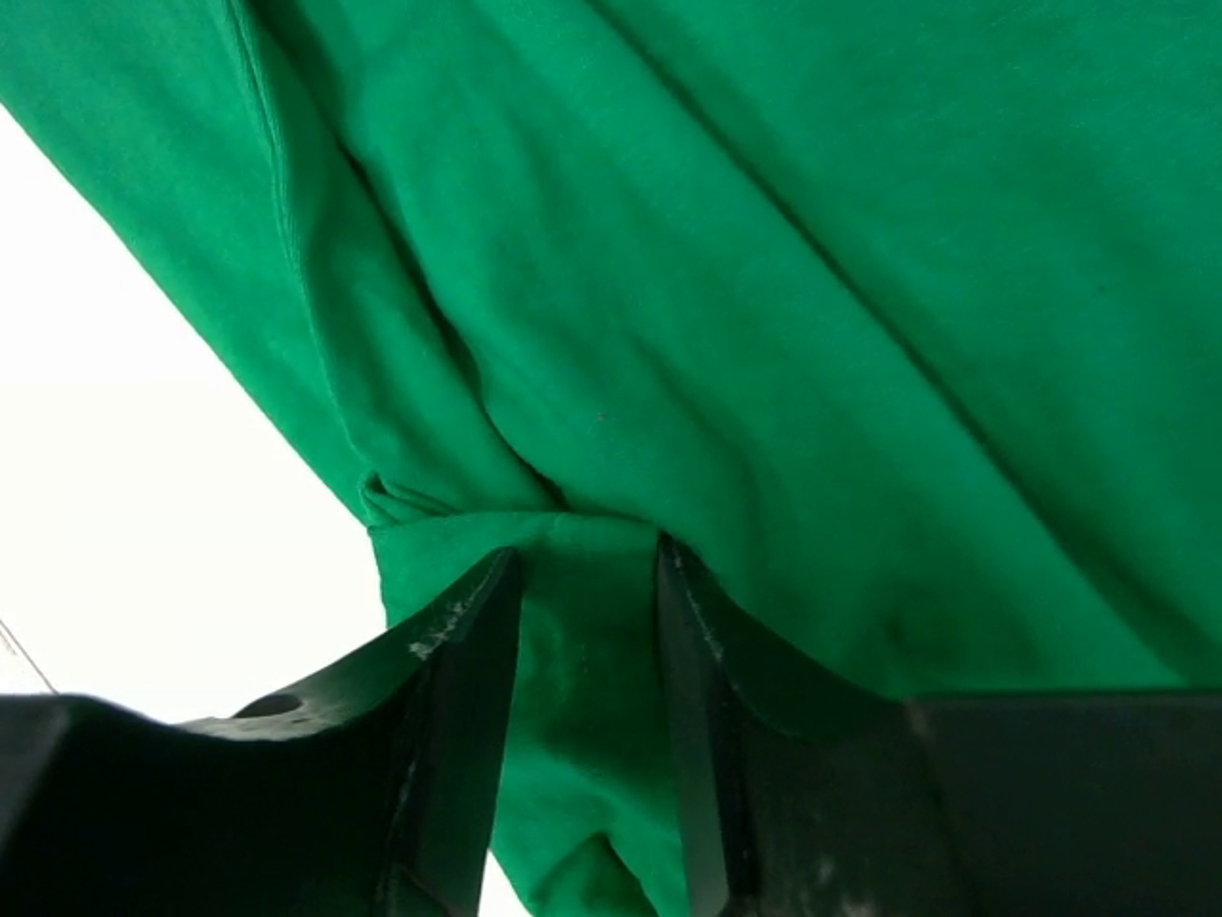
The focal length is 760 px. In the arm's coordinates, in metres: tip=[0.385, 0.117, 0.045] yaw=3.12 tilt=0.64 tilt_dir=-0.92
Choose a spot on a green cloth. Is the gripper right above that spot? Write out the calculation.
Green cloth: at (829, 291)
Spot straight below the gripper: (603, 546)
Gap right in the image: about 0.040 m
Gap up in the image: about 0.053 m
Image right, in the arm's axes = (cos(yaw), sin(yaw)) = (cos(3.12), sin(3.12)) = (-1.000, 0.022)
Image up, in the arm's axes = (-sin(yaw), cos(yaw)) = (-0.022, -1.000)
Move = gap right * image right + gap up * image up = 0.040 * (-1.000, 0.022) + 0.053 * (-0.022, -1.000) = (-0.041, -0.052) m
New position = tip + move = (0.385, 0.117) + (-0.041, -0.052) = (0.344, 0.065) m
Distance to move = sqrt((-0.041)^2 + (-0.052)^2) = 0.066 m
Lined up (within 0.02 m)? 0.066 >= 0.02, so no
